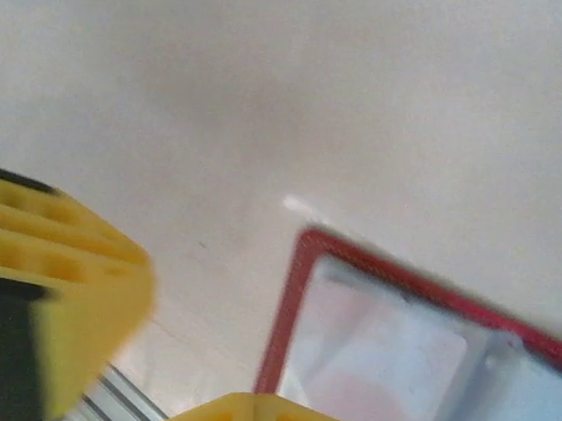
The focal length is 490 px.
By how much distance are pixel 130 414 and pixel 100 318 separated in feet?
0.68

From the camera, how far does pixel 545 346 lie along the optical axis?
0.16 m

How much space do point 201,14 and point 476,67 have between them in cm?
10.5

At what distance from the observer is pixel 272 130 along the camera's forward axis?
0.19 m

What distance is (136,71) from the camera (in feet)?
0.72

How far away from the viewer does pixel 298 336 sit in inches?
7.58

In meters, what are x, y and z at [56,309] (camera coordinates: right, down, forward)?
(-0.048, 0.021, 0.101)

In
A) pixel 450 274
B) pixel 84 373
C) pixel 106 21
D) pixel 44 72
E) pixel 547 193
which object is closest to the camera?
pixel 84 373

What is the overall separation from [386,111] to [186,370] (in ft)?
0.55

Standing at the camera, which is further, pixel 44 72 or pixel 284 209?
pixel 44 72

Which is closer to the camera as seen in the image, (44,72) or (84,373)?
(84,373)

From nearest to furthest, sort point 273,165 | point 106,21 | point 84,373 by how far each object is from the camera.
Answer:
point 84,373 → point 273,165 → point 106,21

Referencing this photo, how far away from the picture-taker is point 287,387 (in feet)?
0.66

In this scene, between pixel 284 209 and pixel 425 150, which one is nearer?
pixel 425 150

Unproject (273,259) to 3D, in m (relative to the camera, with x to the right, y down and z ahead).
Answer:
(-0.003, 0.021, 0.206)

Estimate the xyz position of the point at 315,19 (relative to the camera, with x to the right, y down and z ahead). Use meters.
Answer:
(0.012, -0.065, 0.172)

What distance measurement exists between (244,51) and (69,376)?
0.434 feet

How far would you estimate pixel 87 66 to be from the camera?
0.770 feet

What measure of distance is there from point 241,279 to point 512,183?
11.6cm

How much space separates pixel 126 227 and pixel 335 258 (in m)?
0.12

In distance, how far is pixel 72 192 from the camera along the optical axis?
264 millimetres

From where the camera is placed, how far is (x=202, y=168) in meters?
0.21

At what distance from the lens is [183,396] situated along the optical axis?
258 mm
